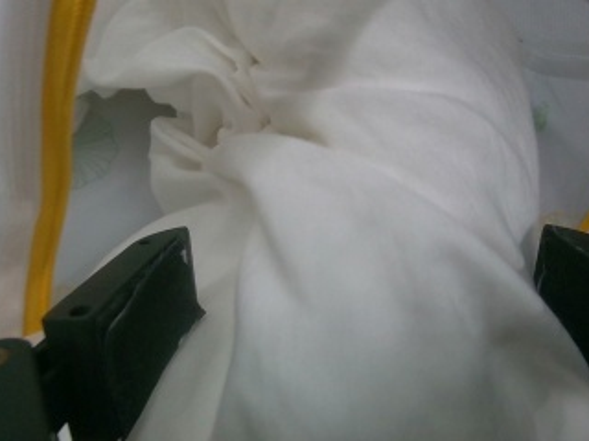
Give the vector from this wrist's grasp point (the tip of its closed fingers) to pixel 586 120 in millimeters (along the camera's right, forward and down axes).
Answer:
(156, 112, -68)

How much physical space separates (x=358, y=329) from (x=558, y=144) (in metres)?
0.22

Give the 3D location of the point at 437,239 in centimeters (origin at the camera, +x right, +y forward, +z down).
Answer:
(2.7, 7.3, 0.4)

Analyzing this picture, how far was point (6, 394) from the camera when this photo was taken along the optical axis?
0.05 meters

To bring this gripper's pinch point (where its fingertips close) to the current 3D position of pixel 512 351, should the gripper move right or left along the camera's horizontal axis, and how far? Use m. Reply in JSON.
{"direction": "right", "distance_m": 0.021}

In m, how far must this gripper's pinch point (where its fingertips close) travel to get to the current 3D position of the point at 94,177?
0.14

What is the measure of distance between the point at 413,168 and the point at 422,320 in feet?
0.10

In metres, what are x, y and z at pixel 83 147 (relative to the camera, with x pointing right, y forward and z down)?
(-0.103, 0.204, -0.036)

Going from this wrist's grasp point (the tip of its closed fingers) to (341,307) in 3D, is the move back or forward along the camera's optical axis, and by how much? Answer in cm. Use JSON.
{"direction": "back", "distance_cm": 4.1}

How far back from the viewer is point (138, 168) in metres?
0.20

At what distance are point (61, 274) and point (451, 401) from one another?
0.16 metres

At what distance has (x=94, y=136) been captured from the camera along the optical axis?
207mm

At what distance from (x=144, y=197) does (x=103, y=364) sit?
0.14m

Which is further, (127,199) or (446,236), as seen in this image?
(127,199)

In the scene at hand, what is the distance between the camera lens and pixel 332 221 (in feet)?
0.26

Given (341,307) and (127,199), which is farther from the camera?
(127,199)

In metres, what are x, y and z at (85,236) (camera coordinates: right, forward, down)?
(-0.091, 0.181, 0.007)

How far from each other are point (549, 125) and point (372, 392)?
230 millimetres

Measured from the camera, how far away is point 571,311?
7.6 cm

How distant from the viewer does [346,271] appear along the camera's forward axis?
0.07 meters

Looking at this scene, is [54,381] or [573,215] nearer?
[54,381]

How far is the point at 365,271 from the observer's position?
73 millimetres

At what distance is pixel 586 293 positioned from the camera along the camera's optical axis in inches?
2.85

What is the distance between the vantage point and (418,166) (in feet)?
0.26
